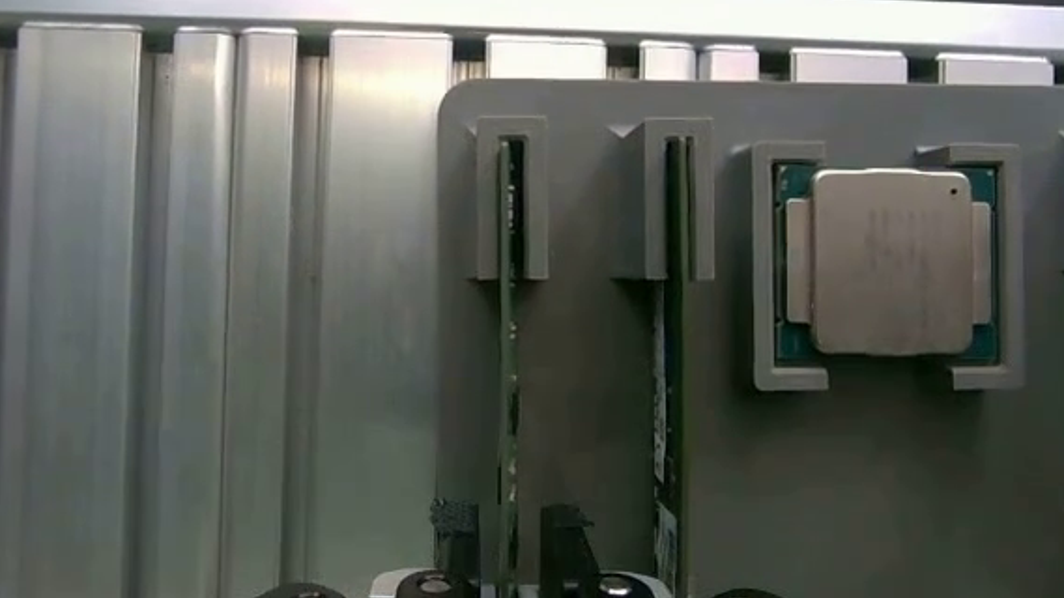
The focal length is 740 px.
In a mirror-image copy of this picture, where would the grey plastic holder block near <644, 185> be relative to the square silver chip near <892, 242>: left or right? Answer: right
Horizontally in the camera view, the space between the square silver chip near <892, 242> and the grey plastic holder block near <644, 185> lies on which side of the grey plastic holder block near <644, 185>, left or right? Answer: right
